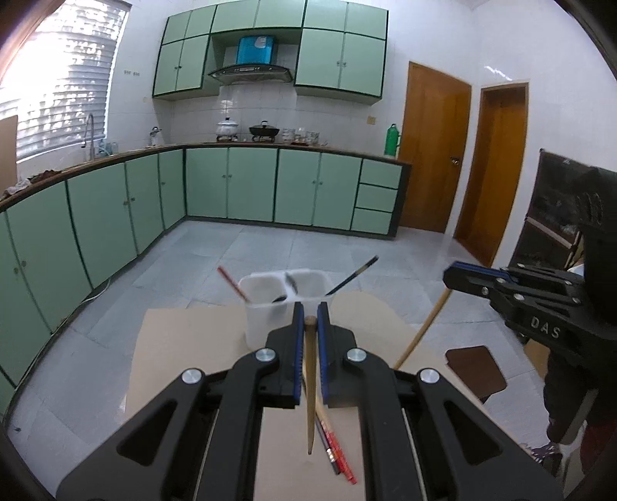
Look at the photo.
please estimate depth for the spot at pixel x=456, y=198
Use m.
It's 2.54 m away.
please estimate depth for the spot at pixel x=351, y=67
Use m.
It's 1.61 m away.
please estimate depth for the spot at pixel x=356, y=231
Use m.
It's 2.23 m away.
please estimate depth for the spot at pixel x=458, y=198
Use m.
It's 2.51 m away.
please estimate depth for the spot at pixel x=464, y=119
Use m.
It's 2.09 m away.
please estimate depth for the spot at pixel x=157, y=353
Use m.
It's 0.33 m away.
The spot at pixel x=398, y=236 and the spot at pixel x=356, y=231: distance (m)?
0.54 m
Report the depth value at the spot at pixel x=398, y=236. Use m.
About 2.41 m from the camera.
